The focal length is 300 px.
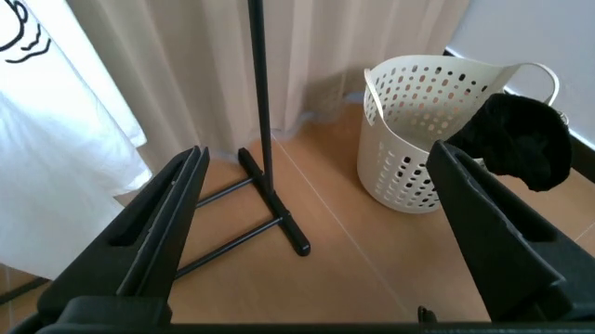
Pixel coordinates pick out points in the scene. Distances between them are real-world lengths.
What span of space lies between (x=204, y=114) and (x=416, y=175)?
0.59 metres

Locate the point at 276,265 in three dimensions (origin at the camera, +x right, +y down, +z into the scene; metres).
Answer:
(-0.050, 0.271, 0.823)

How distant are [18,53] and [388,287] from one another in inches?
33.16

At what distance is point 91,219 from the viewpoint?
406mm

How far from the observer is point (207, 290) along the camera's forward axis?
781mm

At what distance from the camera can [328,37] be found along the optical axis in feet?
2.86

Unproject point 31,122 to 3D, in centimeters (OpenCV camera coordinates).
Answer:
(-29.2, -4.7, 33.4)

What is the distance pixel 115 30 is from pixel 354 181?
0.74m

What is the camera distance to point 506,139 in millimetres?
614

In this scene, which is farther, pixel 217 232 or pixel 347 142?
pixel 347 142

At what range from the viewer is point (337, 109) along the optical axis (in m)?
1.12

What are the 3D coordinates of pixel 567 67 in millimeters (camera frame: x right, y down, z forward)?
(853, -309, 946)

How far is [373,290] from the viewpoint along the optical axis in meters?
0.79

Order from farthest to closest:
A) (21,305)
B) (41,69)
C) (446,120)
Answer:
(446,120), (21,305), (41,69)

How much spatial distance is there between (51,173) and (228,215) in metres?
0.58

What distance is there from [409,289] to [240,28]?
801 millimetres

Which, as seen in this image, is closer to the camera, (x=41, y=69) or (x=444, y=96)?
(x=41, y=69)

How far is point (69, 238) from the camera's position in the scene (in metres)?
0.36

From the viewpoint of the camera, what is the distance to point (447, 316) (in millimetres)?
746

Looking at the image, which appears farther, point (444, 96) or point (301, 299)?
point (444, 96)

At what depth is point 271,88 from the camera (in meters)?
0.91

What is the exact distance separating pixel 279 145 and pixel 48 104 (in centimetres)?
73.7

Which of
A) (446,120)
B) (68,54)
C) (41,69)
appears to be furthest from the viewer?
(446,120)
